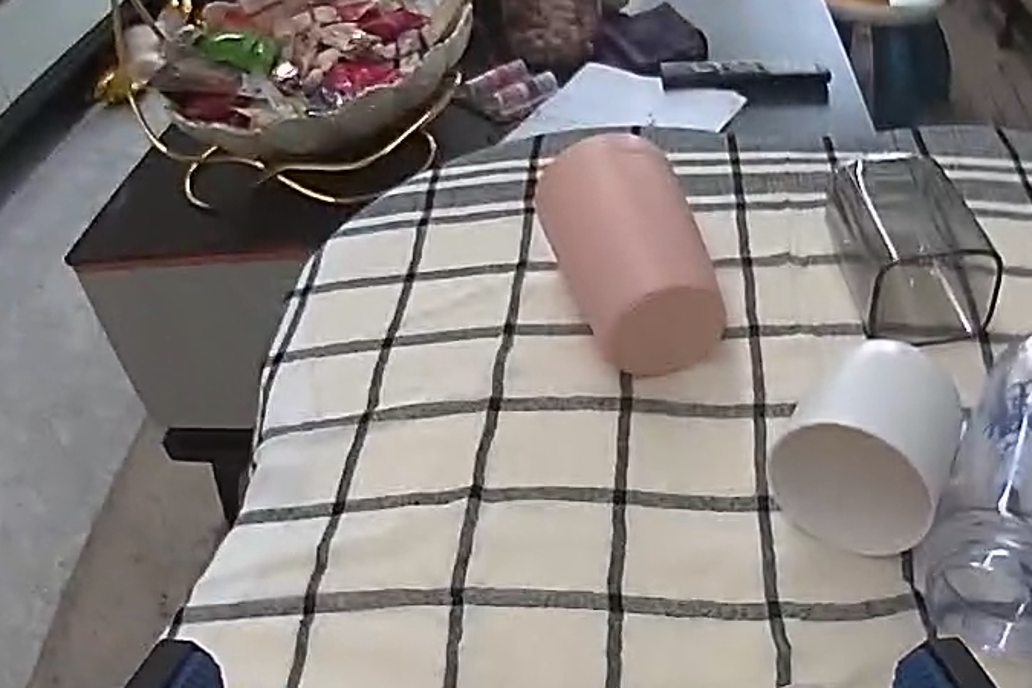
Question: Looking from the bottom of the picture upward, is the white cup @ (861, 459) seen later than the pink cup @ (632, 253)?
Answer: no

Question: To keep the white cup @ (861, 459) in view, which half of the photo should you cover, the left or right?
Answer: left

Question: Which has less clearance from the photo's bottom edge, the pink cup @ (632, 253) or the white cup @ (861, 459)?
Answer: the white cup

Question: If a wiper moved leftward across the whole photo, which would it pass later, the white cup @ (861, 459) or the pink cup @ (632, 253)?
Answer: the pink cup

